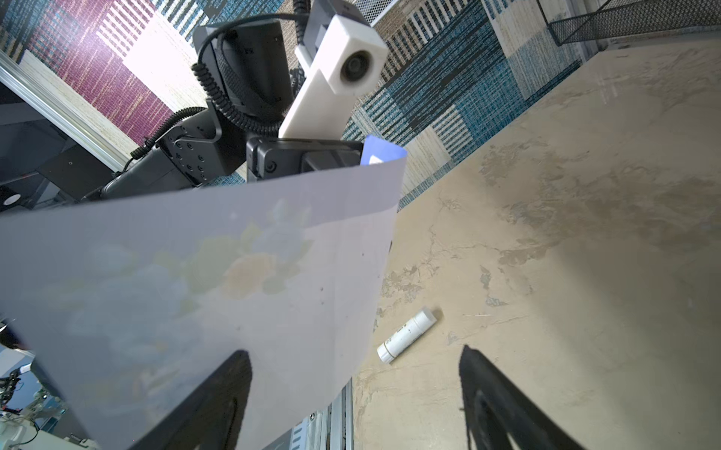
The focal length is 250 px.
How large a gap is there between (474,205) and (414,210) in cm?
15.8

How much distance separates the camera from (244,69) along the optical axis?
200mm

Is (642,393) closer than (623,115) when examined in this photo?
Yes

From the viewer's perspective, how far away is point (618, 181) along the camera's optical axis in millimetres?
324

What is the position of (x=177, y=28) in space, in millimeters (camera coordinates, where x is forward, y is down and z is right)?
(542, -389, -383)

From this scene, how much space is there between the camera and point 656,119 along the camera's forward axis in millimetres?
343

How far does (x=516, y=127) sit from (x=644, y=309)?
43.5 centimetres

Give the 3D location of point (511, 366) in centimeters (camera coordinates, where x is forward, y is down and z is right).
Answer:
(27.2, 14.5, 16.6)

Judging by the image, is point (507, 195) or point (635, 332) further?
point (507, 195)

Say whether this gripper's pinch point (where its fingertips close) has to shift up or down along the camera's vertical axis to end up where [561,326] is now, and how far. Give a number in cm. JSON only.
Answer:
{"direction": "down", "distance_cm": 5.2}

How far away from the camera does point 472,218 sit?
0.46 m

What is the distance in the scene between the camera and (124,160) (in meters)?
0.65

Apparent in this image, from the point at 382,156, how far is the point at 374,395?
0.34 m

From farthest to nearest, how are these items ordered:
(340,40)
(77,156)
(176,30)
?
1. (77,156)
2. (176,30)
3. (340,40)

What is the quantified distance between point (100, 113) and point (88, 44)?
0.14 metres

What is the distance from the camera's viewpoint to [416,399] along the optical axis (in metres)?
0.32

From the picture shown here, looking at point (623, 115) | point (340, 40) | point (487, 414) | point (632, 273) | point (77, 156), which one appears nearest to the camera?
point (487, 414)

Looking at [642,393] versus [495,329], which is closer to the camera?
[642,393]

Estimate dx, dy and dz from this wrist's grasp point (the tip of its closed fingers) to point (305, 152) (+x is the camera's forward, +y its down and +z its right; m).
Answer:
(0.077, -0.094, -0.033)

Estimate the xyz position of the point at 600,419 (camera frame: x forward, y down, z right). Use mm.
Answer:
(205, 151, 198)

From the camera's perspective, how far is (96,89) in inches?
23.02

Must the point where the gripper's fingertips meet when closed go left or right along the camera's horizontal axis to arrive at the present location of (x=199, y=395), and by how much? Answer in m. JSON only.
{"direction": "left", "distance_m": 0.042}

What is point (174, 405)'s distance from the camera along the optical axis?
8.8 cm

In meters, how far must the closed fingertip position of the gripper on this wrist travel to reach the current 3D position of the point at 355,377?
0.36

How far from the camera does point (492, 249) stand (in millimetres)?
388

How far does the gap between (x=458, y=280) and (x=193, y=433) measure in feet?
1.27
